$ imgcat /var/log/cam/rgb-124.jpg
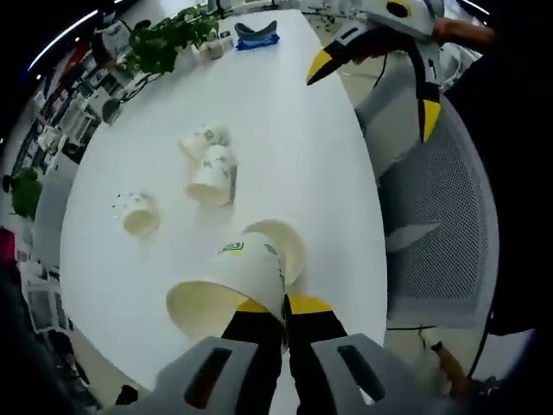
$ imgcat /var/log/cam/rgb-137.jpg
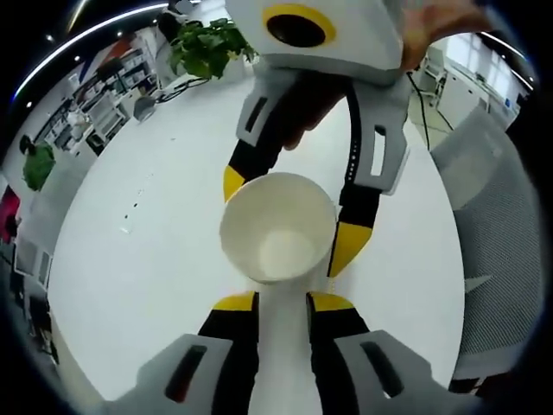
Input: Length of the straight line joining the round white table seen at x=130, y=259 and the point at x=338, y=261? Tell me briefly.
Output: Approximately 33.0 cm.
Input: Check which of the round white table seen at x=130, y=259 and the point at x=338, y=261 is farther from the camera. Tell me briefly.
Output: The round white table seen at x=130, y=259, I'd say.
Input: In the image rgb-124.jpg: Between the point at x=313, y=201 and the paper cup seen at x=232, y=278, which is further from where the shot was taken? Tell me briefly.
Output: The point at x=313, y=201.
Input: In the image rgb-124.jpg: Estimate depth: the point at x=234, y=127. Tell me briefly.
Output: It's 35.9 cm away.
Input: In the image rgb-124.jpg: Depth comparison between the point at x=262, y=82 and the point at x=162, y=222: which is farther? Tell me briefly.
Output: The point at x=262, y=82 is farther.
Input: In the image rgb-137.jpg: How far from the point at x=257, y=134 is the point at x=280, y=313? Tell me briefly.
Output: Approximately 18.1 cm.
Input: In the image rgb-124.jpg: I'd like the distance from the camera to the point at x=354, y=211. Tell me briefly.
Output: About 27.9 cm from the camera.
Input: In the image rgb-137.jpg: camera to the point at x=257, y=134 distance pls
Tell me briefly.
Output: Roughly 11.7 cm from the viewpoint.
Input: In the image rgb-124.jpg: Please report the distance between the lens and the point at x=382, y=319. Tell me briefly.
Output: 21.9 cm or so.
